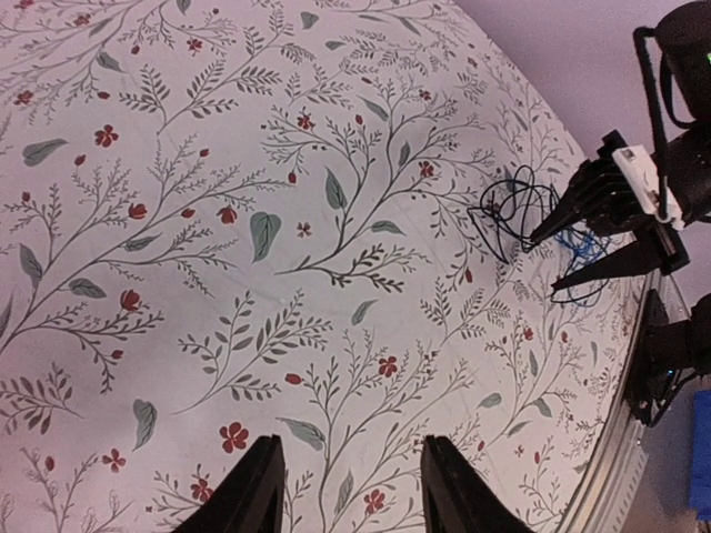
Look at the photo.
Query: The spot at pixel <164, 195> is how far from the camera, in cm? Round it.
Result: 21 centimeters.
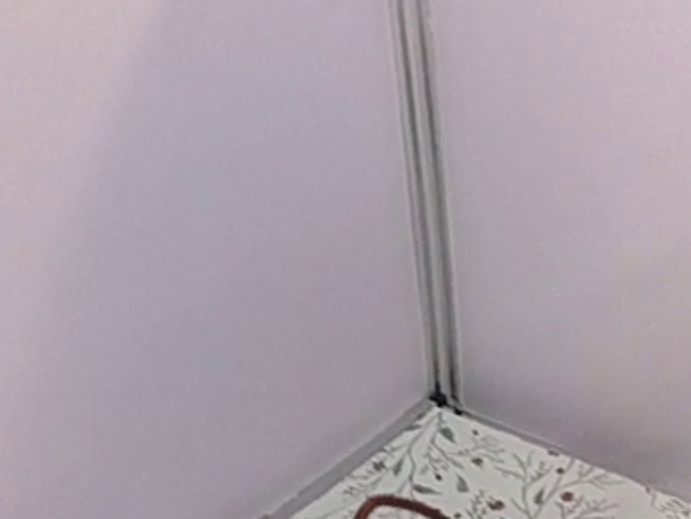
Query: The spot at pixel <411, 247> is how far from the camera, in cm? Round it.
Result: 80 centimeters.
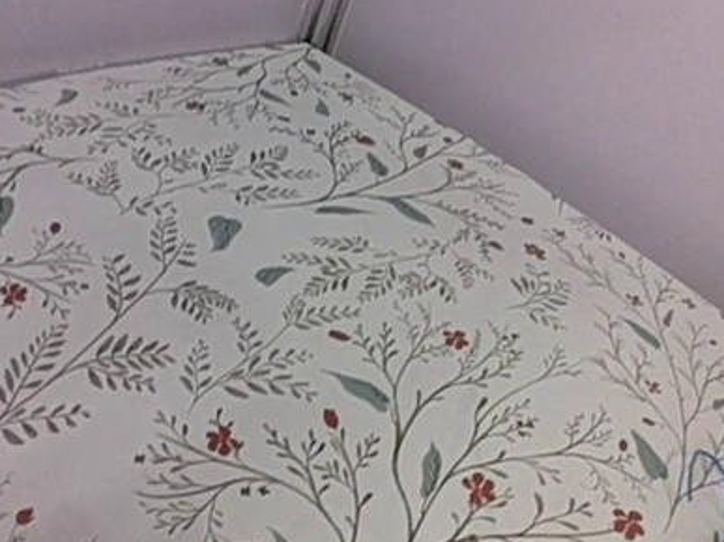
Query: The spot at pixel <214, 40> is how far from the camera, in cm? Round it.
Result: 56 centimeters.
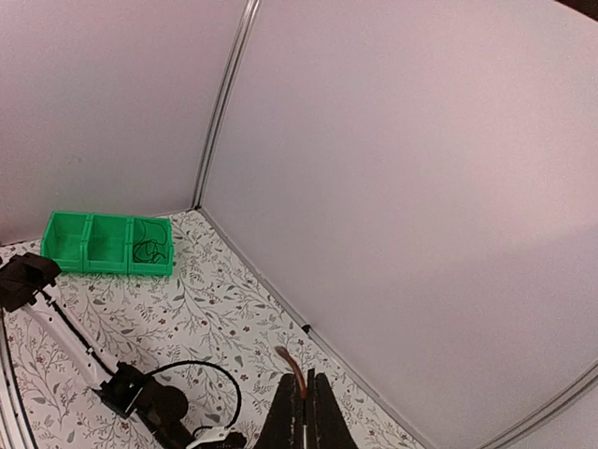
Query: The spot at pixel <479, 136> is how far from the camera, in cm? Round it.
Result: 50 centimeters.
